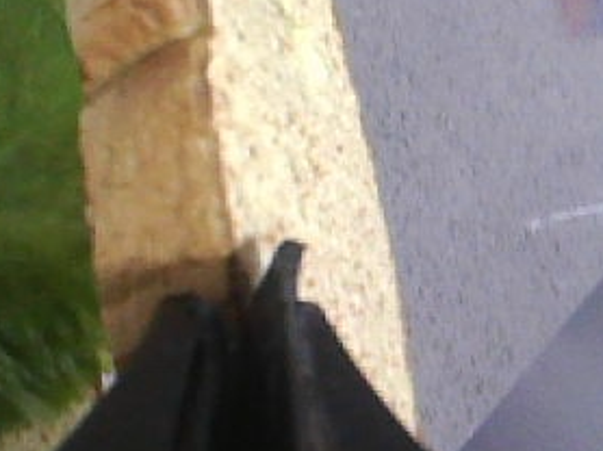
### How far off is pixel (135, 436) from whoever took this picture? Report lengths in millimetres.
90 millimetres

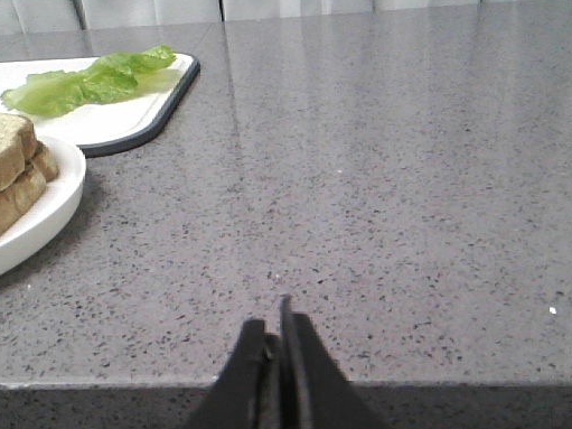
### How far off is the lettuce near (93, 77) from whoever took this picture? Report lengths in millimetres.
455 millimetres

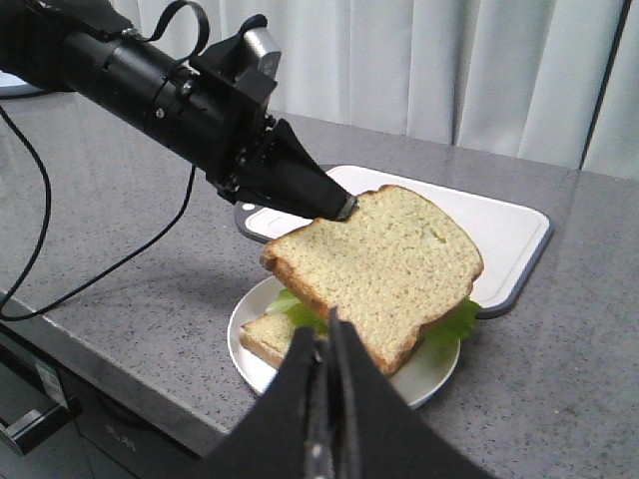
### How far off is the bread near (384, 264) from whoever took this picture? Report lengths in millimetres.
333 millimetres

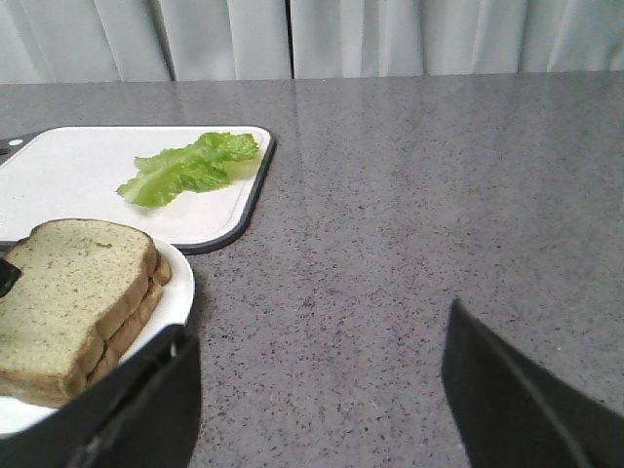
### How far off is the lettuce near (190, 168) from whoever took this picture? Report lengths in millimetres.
489 millimetres

